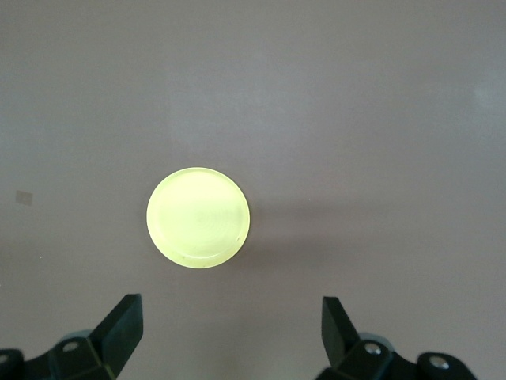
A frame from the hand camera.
Sideways move to line up with the yellow plate at column 198, row 217, please.
A. 0.091 meters left
B. 0.091 meters right
A
Distance the end effector must still advance to draw even with the yellow plate at column 198, row 217?
A. 0.213 meters
B. 0.401 meters
B
